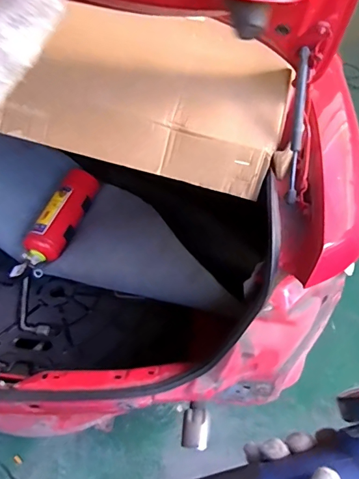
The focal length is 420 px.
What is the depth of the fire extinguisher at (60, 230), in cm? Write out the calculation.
Edge pixels: (83, 170), (12, 278)
Physical size across the line of sight: about 39.0 cm
Size in pixels = sqrt((83 - 12)^2 + (278 - 170)^2) = 129 px
Depth = focal length * physical size / size in pixels = 420 * 39.0 / 129 = 127.0 cm
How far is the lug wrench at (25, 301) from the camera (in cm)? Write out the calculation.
Edge pixels: (23, 278), (47, 336)
Physical size across the line of sight: about 17.8 cm
Size in pixels = sqrt((47 - 23)^2 + (336 - 278)^2) = 63 px
Depth = focal length * physical size / size in pixels = 420 * 17.8 / 63 = 118.7 cm
